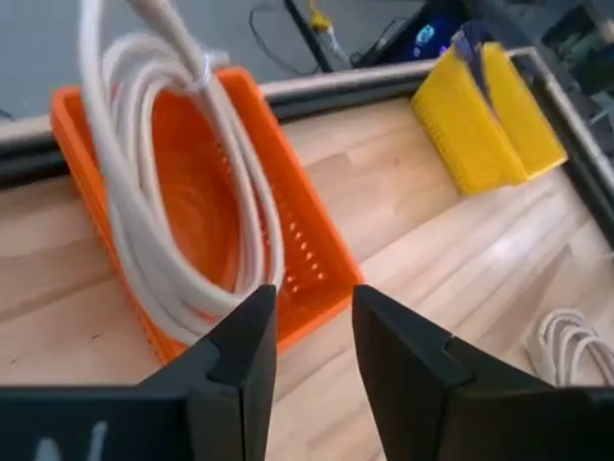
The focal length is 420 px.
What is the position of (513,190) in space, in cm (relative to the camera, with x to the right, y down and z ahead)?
(25.7, -5.0, 53.4)

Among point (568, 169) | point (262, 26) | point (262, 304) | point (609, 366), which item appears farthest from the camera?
point (262, 26)

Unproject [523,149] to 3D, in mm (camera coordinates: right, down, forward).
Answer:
(246, -93, 488)

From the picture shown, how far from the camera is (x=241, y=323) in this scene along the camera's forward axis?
8.0 centimetres

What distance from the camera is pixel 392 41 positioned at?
52.34 inches

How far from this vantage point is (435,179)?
447mm

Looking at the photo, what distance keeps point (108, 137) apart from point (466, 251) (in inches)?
14.69

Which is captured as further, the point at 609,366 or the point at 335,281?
the point at 609,366

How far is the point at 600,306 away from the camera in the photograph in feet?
1.791

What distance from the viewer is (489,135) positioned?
0.416 metres

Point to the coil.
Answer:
[187, 179]

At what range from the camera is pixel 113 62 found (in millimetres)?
164

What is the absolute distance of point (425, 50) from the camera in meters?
1.302

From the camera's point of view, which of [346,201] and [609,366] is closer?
[346,201]

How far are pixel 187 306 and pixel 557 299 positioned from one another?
18.65 inches

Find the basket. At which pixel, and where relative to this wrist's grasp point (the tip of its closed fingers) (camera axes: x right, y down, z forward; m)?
(302,243), offset (-0.006, -0.012, 0.145)

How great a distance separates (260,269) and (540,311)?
378mm

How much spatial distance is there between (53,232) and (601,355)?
566 mm

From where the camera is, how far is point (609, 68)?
1836 mm
